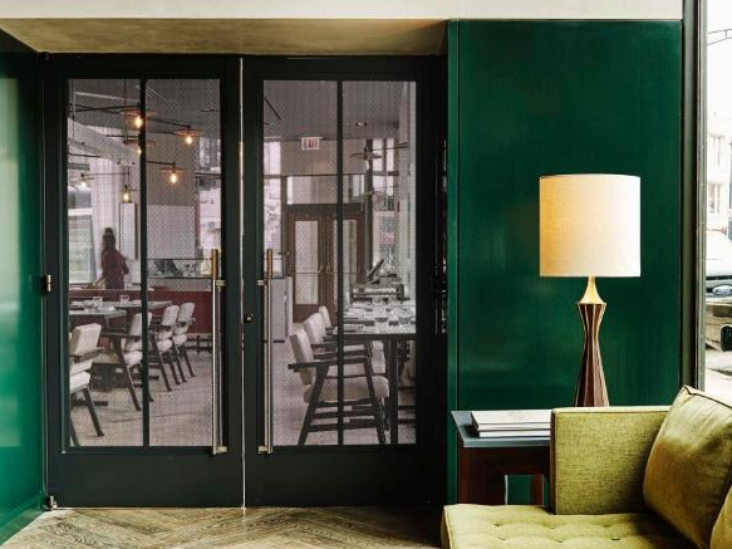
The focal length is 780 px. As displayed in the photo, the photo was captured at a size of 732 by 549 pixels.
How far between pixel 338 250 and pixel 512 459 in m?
1.68

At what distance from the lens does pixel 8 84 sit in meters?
3.82

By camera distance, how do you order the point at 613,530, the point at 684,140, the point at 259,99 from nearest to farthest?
the point at 613,530 < the point at 684,140 < the point at 259,99

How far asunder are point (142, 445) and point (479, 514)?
2.23m

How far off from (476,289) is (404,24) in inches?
49.2

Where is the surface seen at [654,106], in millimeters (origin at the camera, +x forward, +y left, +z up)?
(3443, -1311, 763)

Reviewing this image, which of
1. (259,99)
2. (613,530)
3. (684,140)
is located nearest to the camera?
(613,530)

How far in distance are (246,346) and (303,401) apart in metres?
0.41

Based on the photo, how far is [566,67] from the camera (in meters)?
3.46

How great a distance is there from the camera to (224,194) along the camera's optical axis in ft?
13.3

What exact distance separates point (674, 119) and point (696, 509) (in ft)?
6.52

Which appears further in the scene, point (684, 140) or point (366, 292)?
point (366, 292)

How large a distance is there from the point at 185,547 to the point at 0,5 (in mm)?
2553

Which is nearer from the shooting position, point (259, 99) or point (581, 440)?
point (581, 440)

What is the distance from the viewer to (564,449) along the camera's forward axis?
8.09 ft

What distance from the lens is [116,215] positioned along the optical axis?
4068mm

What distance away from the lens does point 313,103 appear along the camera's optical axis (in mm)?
4029

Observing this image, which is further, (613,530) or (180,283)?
(180,283)

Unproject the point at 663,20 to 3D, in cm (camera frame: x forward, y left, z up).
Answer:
(341, -134, 114)

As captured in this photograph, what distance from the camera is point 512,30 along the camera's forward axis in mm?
3466

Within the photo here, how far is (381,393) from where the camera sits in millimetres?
4054

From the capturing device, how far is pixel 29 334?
404cm

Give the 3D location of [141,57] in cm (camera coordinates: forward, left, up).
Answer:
(407, 115, 112)
